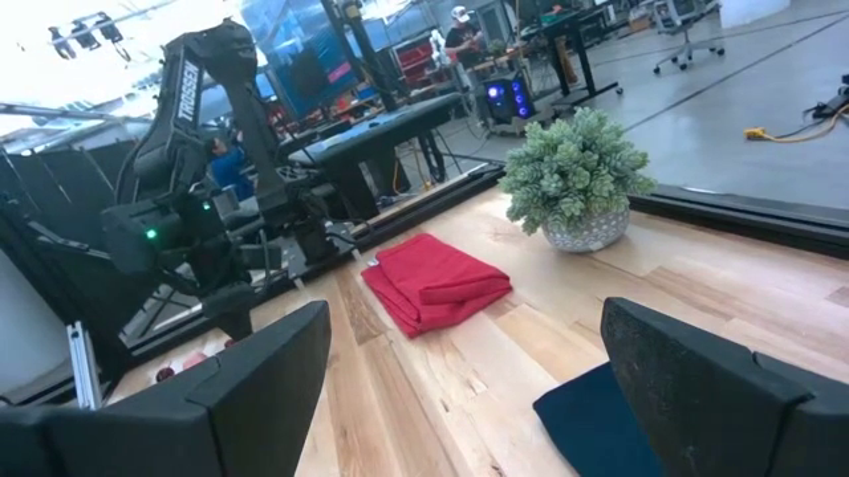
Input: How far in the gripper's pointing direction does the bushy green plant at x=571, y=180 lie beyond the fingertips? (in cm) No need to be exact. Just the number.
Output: 30
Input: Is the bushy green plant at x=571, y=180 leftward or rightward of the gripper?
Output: right
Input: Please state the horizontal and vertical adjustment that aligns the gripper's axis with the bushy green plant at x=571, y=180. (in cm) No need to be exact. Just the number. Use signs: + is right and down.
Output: 12, 3
